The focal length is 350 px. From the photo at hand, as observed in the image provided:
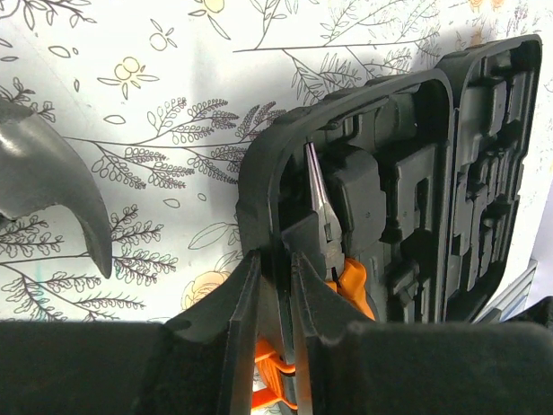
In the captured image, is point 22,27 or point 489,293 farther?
point 489,293

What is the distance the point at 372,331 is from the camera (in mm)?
33

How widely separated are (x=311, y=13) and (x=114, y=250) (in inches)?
5.19

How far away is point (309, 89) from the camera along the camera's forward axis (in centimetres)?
17.0

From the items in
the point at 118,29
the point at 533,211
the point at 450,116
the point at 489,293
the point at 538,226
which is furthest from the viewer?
the point at 538,226

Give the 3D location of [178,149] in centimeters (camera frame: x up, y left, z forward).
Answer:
(2.2, 3.8, 13.4)

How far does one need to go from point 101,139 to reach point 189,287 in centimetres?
7.1

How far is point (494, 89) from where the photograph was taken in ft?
0.80

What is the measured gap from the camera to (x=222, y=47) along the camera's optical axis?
0.445ft

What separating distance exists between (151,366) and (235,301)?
5.8 cm

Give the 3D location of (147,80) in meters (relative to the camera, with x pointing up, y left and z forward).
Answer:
(0.044, 0.044, 0.121)

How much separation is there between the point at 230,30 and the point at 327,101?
4.7 centimetres

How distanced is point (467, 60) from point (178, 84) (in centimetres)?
17.5

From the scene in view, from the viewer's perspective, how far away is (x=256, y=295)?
0.353 feet

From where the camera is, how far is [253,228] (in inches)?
5.44

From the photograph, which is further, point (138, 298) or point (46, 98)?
point (138, 298)

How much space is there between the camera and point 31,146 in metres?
0.09

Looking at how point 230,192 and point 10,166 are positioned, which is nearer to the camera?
point 10,166

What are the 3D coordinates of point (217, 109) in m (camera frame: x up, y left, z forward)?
(0.039, 0.024, 0.141)

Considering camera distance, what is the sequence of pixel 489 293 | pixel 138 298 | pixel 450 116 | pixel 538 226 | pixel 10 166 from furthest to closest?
pixel 538 226 → pixel 489 293 → pixel 450 116 → pixel 138 298 → pixel 10 166

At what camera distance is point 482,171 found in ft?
0.90

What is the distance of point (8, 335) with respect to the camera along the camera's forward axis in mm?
33

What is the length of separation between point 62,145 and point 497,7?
0.34 metres
